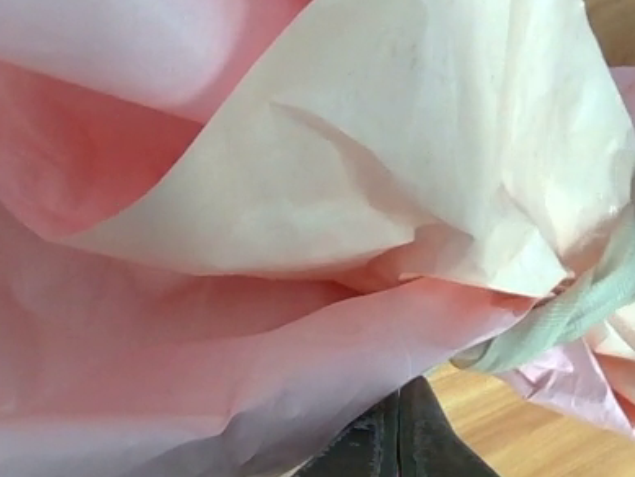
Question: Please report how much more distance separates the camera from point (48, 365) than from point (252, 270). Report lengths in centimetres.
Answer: Around 2.2 cm.

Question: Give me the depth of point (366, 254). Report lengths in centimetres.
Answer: Around 12.4 cm.

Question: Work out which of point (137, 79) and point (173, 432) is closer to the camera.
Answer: Point (173, 432).

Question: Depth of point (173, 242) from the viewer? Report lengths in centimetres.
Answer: Around 12.5 cm.

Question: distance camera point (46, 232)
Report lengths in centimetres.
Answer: Around 14.3 cm.

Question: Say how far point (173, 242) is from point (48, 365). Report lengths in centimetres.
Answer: Around 4.9 cm.

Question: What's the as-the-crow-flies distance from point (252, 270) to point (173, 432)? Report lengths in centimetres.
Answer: Around 3.3 cm.

